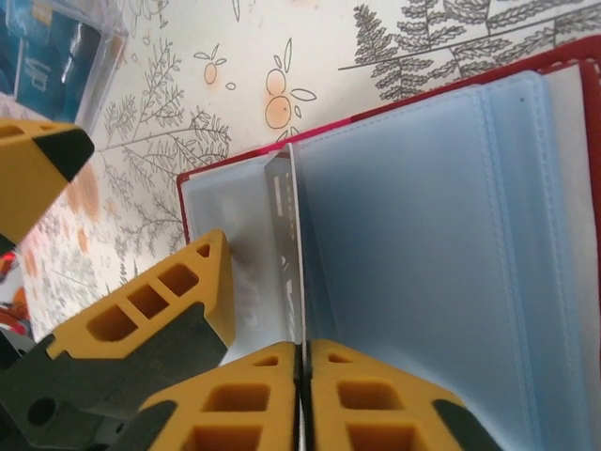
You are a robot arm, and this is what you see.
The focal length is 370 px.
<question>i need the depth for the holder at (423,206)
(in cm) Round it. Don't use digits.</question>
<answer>nine centimetres</answer>
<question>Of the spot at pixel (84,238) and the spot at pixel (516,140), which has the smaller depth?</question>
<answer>the spot at pixel (516,140)</answer>
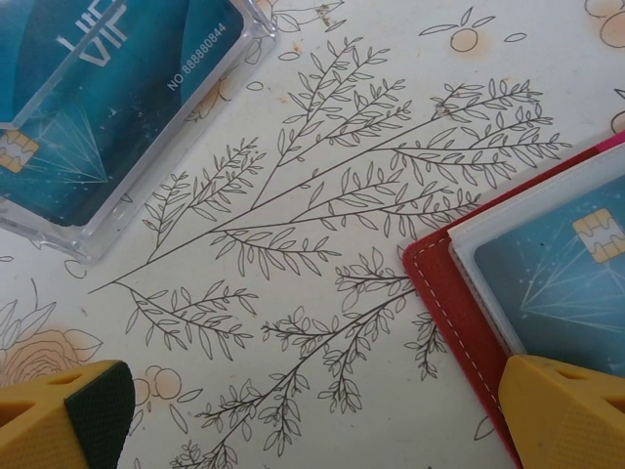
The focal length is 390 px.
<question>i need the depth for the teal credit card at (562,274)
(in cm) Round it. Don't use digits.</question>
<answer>nine centimetres</answer>
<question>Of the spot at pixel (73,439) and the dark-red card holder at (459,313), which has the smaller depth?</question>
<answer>the spot at pixel (73,439)</answer>
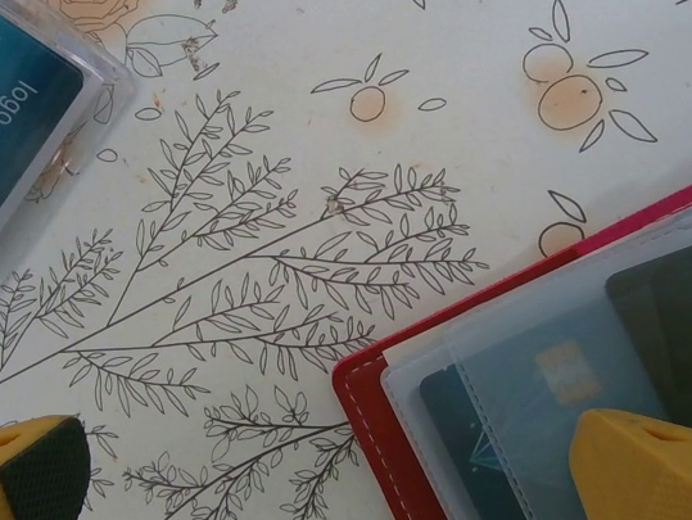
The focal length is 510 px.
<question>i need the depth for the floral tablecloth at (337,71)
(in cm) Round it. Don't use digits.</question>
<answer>twelve centimetres</answer>
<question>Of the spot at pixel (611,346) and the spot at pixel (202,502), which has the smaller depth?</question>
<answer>the spot at pixel (611,346)</answer>
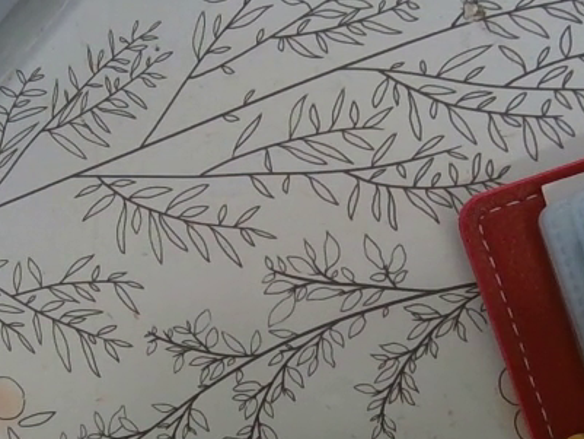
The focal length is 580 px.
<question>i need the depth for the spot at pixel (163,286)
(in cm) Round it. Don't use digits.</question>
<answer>eleven centimetres</answer>
